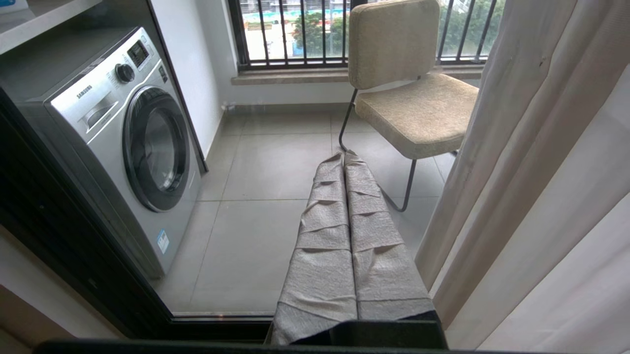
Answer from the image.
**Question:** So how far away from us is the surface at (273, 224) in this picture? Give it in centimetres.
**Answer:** Its depth is about 132.4 centimetres.

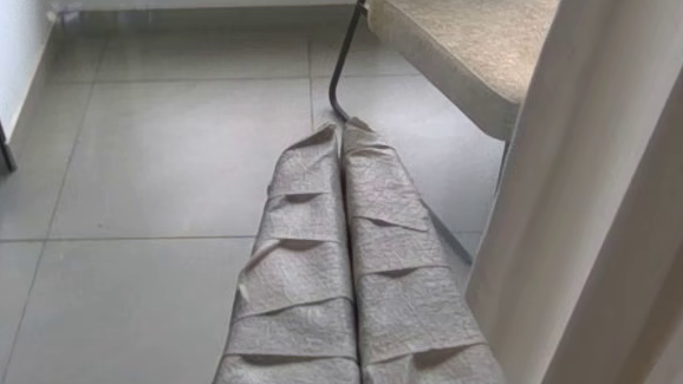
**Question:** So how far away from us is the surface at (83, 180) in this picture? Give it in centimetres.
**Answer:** Its depth is about 148.9 centimetres.

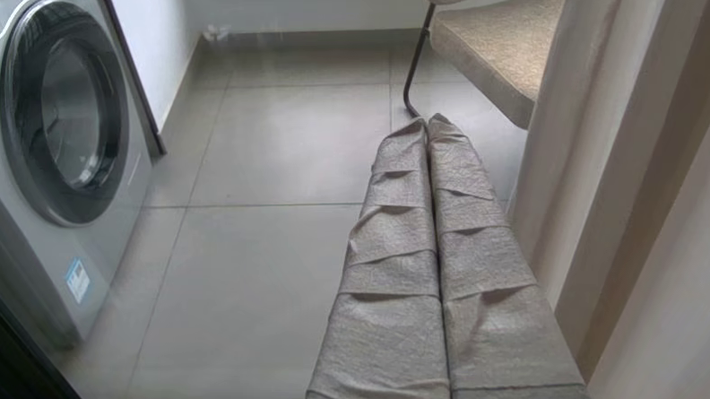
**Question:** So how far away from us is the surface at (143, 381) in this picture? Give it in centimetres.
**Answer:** Its depth is about 117.9 centimetres.

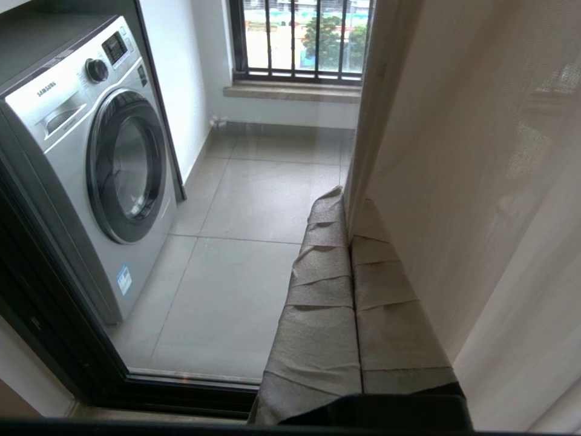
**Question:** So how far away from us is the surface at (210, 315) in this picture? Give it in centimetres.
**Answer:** Its depth is about 123.0 centimetres.

